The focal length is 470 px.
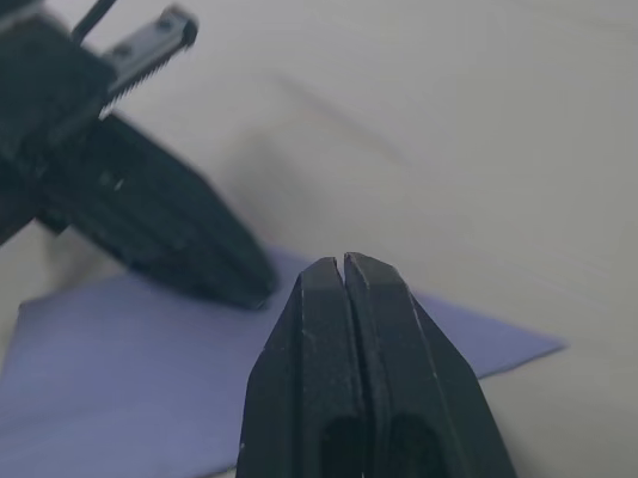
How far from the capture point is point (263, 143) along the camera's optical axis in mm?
189

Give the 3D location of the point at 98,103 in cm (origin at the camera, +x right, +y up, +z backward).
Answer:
(-5.9, 3.6, -12.0)

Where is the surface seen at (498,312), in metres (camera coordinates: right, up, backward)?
(0.045, -0.018, -0.119)

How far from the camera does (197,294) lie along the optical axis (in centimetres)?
13.3

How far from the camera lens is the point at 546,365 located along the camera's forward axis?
0.357ft

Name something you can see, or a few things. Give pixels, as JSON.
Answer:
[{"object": "sheet", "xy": [136, 426]}]

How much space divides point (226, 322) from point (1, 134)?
7.2 cm

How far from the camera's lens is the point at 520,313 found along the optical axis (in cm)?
11.8

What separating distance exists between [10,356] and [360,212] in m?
0.115

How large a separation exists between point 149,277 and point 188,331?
19 mm

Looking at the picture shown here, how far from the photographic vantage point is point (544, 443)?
98 mm

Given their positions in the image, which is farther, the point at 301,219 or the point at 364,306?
the point at 301,219

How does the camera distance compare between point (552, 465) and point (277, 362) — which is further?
point (552, 465)

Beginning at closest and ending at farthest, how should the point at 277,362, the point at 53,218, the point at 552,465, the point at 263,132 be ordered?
the point at 277,362 → the point at 552,465 → the point at 53,218 → the point at 263,132

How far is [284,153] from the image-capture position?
182 millimetres

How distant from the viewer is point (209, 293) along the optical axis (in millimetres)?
129

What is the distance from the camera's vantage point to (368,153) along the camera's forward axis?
6.84 inches

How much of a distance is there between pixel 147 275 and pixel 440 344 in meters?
0.089
